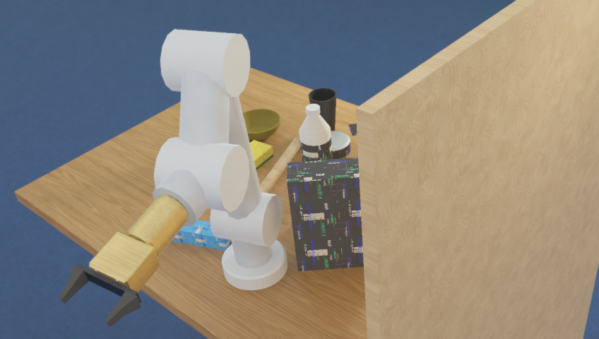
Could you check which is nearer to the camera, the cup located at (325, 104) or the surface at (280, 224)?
surface at (280, 224)
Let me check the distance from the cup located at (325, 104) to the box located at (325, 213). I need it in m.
0.47
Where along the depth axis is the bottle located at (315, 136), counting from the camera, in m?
1.48
